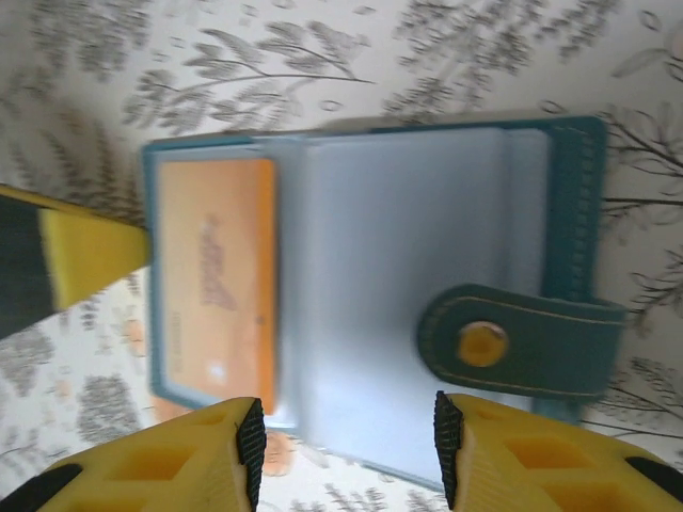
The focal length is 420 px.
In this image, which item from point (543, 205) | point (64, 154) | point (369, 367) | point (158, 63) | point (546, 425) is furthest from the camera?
point (64, 154)

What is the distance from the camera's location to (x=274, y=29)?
0.131 m

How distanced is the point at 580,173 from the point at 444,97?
0.039 m

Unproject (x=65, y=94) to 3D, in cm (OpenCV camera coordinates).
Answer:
(-12.7, -7.3, 18.7)

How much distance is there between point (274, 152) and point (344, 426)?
0.305 ft

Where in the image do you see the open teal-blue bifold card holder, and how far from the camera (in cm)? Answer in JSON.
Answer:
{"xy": [576, 203], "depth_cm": 9.5}

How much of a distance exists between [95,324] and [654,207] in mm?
225

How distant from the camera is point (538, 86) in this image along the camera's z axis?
3.91 inches

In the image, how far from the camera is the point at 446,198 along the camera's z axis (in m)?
0.107

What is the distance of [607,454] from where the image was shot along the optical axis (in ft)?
0.204

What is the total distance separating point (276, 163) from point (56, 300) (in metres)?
0.088

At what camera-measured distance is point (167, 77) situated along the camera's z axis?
156 mm

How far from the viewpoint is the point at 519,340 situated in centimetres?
8.6

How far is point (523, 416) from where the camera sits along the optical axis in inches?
2.99

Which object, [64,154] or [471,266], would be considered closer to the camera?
[471,266]

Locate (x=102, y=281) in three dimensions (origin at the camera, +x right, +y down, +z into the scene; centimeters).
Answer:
(-8.9, 0.9, 15.2)

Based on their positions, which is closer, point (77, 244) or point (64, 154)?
point (77, 244)

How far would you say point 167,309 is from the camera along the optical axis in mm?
159

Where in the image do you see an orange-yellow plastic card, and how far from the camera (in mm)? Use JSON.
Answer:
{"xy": [213, 288], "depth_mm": 145}
